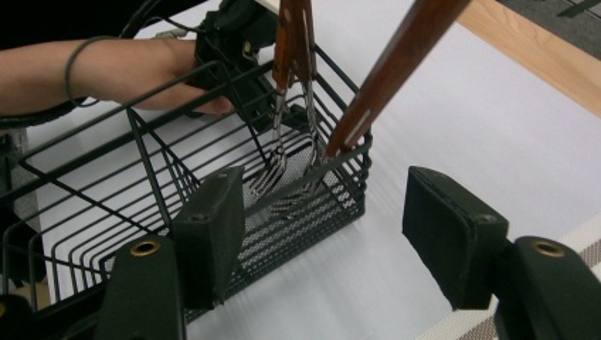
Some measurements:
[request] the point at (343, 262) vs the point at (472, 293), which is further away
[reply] The point at (343, 262).
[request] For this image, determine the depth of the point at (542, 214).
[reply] 24.4 centimeters.
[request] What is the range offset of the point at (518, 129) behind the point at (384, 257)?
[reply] 3.9 centimeters.
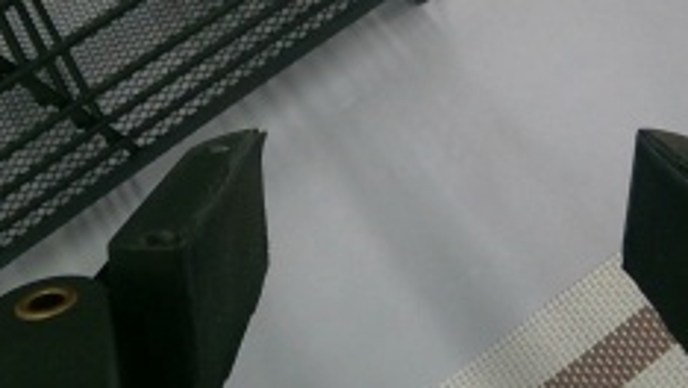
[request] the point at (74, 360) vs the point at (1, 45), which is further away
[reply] The point at (1, 45).
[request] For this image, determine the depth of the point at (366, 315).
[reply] 17.6 centimeters.
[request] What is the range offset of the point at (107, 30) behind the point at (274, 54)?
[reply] 4.8 centimeters.
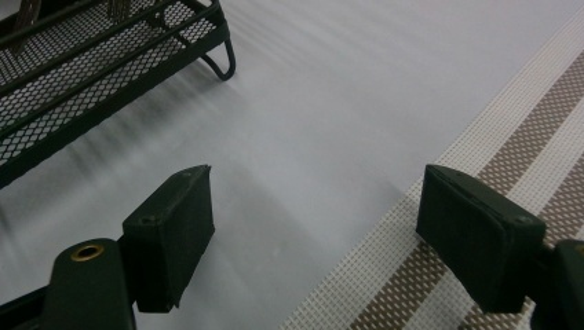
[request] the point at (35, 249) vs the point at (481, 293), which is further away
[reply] The point at (35, 249).
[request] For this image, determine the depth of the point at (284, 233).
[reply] 10.7 centimeters.
